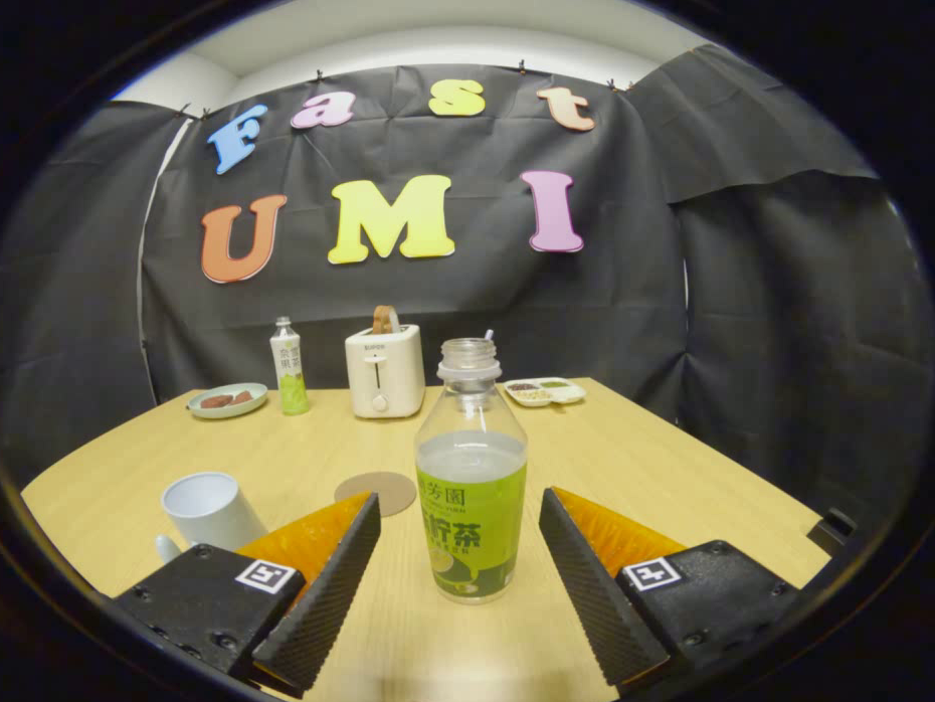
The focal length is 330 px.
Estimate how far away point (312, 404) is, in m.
0.64
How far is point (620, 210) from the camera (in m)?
0.80
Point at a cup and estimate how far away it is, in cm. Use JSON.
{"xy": [214, 515], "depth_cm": 13.8}
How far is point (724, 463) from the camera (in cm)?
29.9
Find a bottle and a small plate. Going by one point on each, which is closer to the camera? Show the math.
Bottle: pixel (469, 445), depth ≈ 15.1 cm
Small plate: pixel (232, 389), depth ≈ 68.4 cm
Comparison: 15.1 < 68.4
Closer to the camera: bottle
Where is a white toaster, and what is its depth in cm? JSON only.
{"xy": [384, 354], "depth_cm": 52.6}
